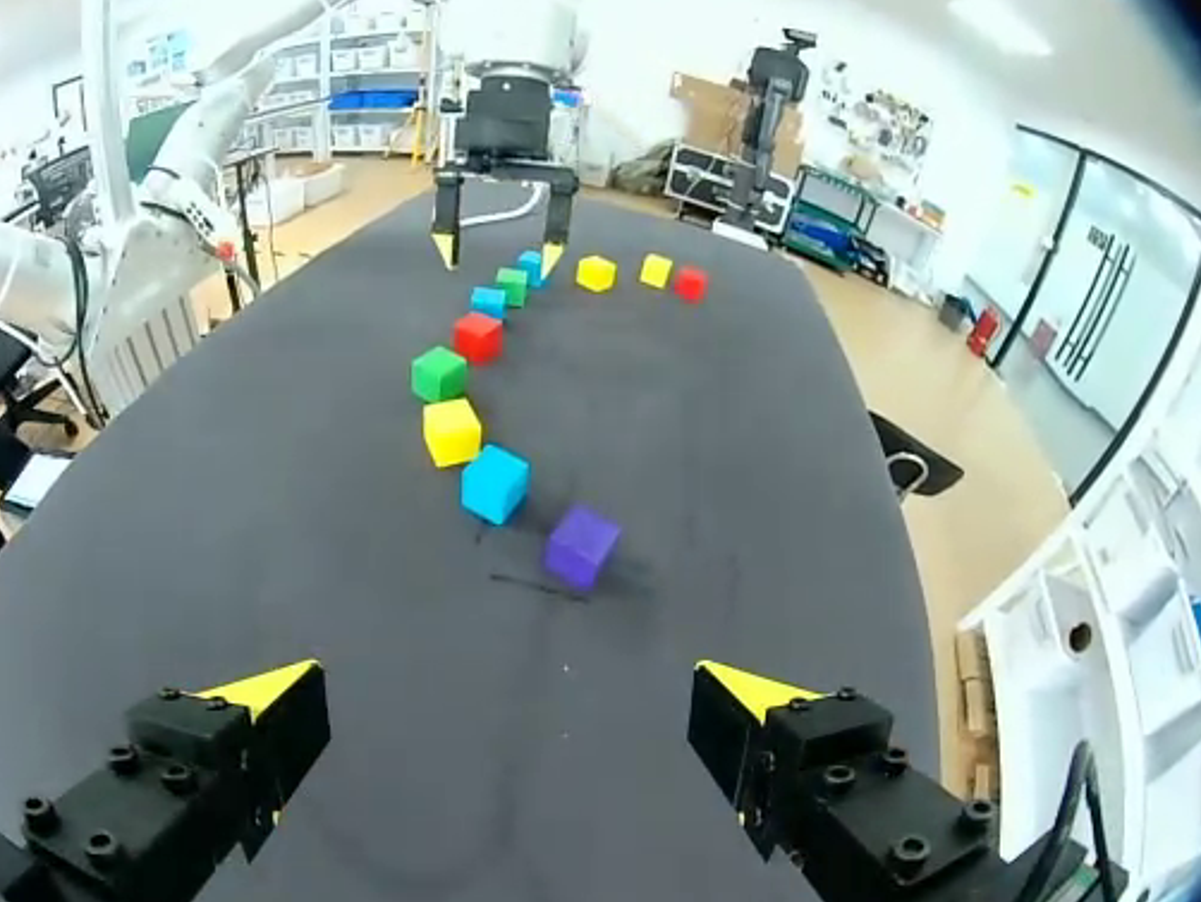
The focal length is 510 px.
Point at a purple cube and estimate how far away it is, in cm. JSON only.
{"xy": [584, 539], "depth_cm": 27.0}
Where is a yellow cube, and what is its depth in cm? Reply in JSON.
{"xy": [450, 427], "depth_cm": 31.8}
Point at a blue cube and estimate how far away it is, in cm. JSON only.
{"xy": [494, 486], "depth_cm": 29.4}
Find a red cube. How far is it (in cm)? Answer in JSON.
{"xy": [477, 331], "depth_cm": 40.2}
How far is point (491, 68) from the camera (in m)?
0.316
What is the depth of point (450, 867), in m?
0.177
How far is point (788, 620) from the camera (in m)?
0.277
